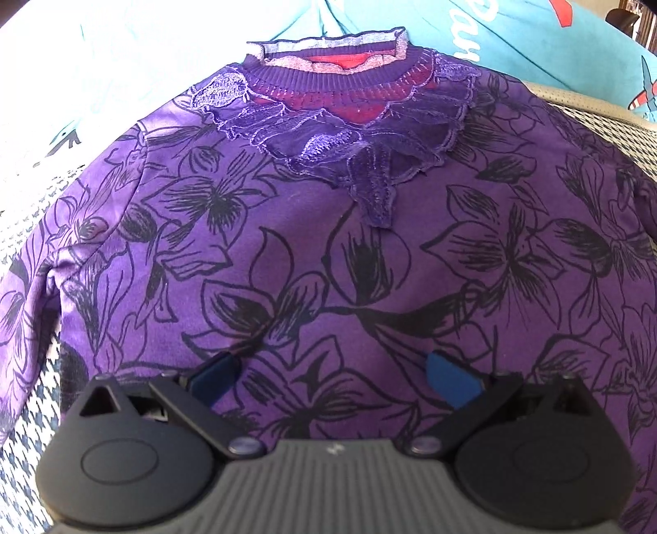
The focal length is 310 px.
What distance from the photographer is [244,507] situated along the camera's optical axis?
0.04 metres

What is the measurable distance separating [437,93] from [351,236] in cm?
19.2

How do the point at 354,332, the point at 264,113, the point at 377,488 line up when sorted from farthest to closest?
the point at 264,113 → the point at 354,332 → the point at 377,488

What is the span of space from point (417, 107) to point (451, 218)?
0.12m

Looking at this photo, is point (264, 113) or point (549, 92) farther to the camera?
point (549, 92)

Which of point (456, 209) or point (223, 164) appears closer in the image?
point (456, 209)

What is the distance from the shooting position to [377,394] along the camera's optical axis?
0.13 meters

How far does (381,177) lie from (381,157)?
0.02 meters

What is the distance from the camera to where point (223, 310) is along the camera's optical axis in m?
0.15

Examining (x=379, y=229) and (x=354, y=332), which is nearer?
(x=354, y=332)

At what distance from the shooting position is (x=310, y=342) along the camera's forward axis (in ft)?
0.48

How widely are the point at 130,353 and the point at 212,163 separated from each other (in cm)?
14.5

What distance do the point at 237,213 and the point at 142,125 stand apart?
0.17m

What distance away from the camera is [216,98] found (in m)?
0.23

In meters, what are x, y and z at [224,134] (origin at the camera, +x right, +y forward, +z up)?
(-0.091, 0.219, 0.122)

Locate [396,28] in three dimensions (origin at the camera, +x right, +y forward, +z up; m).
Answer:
(0.063, 0.230, 0.263)

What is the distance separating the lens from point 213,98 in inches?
9.16

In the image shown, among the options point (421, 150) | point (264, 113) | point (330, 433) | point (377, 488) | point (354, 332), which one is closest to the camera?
point (377, 488)

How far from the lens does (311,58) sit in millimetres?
236

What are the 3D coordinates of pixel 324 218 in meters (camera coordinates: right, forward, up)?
(-0.006, 0.173, 0.037)

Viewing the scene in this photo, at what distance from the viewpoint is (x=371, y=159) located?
0.19 m

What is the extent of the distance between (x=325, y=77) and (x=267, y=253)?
0.624ft

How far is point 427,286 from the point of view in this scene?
156mm
